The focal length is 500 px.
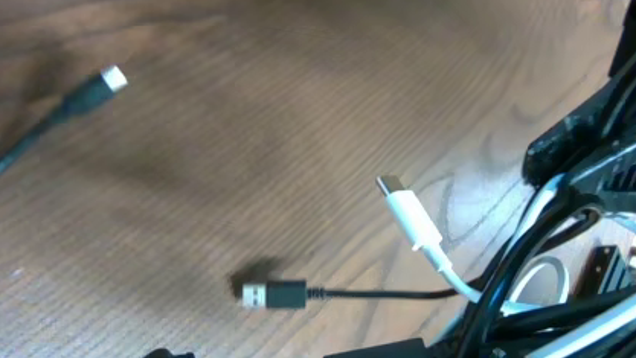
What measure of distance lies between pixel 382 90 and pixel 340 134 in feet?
0.18

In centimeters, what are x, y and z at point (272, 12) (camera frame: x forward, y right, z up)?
(30.7, -2.7, 10.1)

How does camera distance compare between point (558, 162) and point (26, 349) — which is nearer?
point (558, 162)

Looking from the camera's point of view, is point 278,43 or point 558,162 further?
point 278,43

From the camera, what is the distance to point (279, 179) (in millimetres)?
292

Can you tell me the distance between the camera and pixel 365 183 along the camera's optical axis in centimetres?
33.4

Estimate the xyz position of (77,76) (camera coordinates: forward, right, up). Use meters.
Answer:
(0.231, -0.109, 0.046)

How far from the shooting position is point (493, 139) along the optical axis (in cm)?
44.2

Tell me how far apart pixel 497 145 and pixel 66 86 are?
352 mm

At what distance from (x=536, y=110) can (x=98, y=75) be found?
16.55 inches

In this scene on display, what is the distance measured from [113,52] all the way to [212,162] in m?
0.07

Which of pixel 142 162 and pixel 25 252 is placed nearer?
pixel 25 252

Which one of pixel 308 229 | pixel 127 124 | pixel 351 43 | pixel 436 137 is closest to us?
pixel 127 124

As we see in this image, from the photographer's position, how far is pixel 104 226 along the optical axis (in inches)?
8.95

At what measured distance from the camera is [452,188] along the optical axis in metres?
0.39

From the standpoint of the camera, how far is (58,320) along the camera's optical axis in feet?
0.69

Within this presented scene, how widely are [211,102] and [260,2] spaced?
0.246 ft

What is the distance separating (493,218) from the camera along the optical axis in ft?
1.39

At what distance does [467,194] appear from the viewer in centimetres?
40.6

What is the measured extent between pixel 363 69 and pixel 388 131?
1.85 inches

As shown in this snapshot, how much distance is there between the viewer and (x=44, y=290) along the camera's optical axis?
0.685 ft

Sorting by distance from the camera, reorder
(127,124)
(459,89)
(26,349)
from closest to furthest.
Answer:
(26,349), (127,124), (459,89)

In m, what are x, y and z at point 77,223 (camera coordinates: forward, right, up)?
(0.220, -0.106, -0.020)
